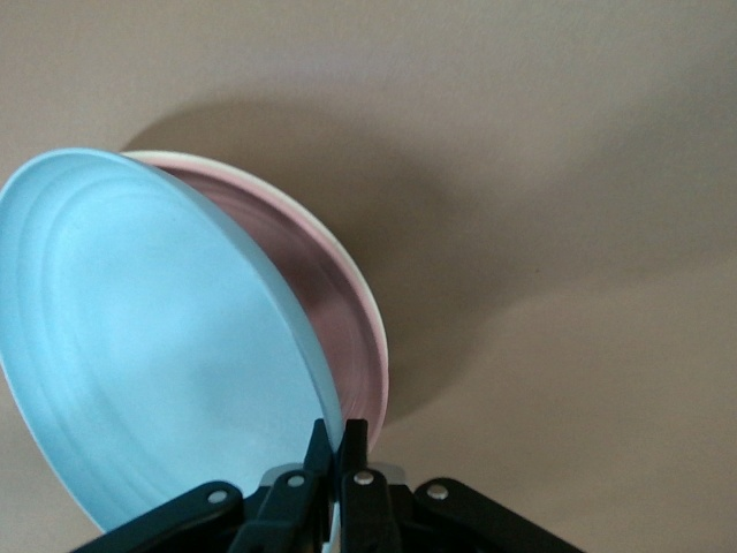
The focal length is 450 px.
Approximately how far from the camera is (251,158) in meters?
0.202

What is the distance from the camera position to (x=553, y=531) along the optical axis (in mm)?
279

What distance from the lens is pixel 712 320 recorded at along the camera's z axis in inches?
8.14

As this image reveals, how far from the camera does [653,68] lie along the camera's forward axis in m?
0.167

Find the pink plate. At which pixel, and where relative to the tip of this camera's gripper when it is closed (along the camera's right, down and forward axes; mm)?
[334,298], offset (-5, -51, 34)

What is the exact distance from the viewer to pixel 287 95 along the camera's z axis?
189 mm

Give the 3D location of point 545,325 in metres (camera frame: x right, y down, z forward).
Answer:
(0.086, 0.023, 0.219)

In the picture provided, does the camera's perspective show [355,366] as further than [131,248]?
Yes

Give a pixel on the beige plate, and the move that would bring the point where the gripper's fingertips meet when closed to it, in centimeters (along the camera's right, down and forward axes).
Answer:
(371, 301), offset (1.1, -5.0, 2.0)

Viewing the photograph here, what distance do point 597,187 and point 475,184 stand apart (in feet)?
0.168

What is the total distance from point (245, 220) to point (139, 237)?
43 mm

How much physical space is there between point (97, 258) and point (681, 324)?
259 millimetres

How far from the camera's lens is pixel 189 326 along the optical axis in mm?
177

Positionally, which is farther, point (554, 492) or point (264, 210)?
point (554, 492)

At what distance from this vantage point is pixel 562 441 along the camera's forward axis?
24.8 centimetres

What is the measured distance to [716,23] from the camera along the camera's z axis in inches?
6.28

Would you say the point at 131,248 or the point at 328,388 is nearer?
the point at 328,388

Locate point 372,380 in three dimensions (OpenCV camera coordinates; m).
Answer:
(0.000, 0.046, 0.201)

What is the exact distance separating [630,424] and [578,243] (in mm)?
112
